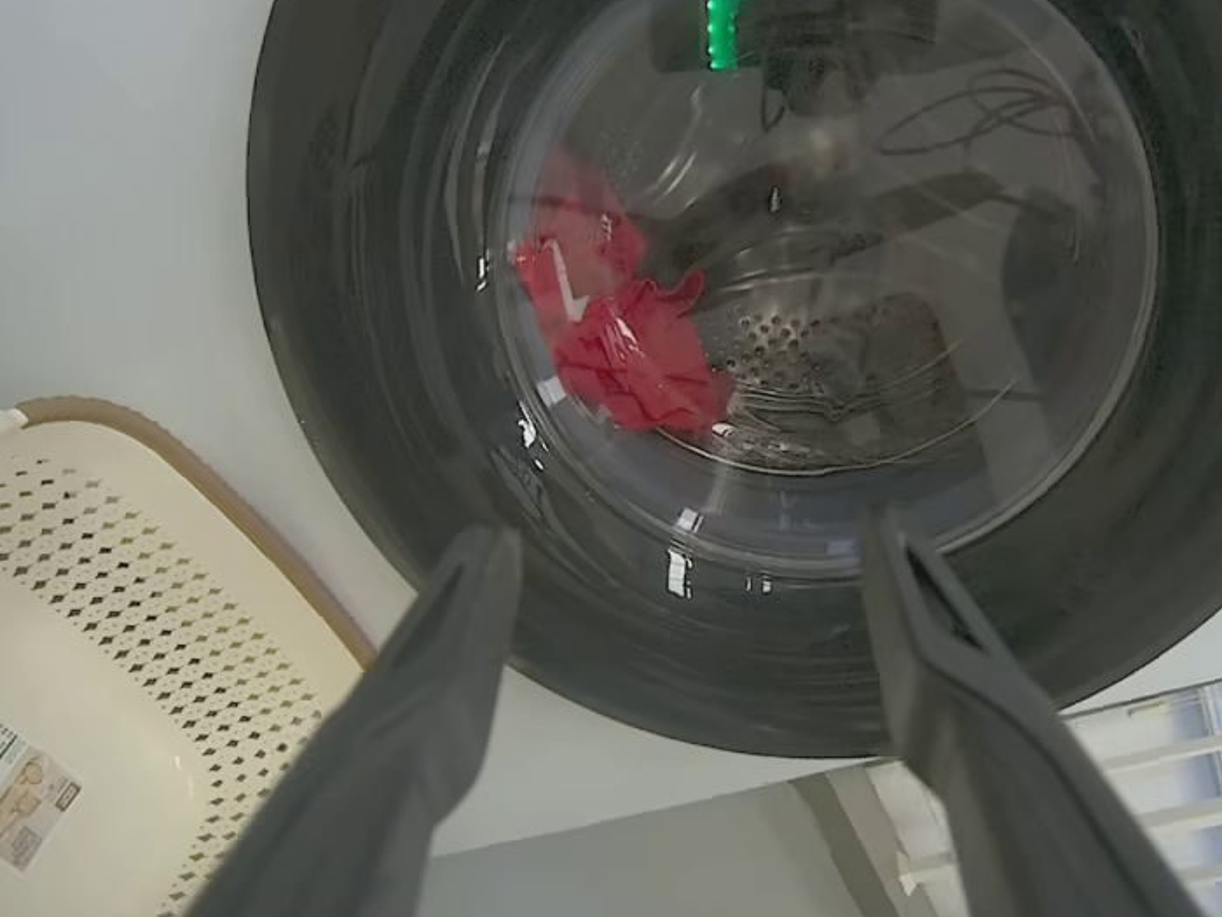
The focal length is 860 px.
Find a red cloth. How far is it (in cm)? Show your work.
Pixel: (638, 374)
Endpoints: (560, 150), (670, 428)
Size in pixels = √((670 − 560)² + (428 − 150)²) = 299 px
Physical size ≈ 15.3 cm
Distance = focal length × physical size / size in pixels = 860 × 15.3 / 299 = 44.0 cm
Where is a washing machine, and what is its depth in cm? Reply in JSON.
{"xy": [662, 168], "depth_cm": 39.1}
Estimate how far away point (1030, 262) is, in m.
0.38
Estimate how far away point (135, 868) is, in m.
0.44
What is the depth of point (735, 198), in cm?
39.9
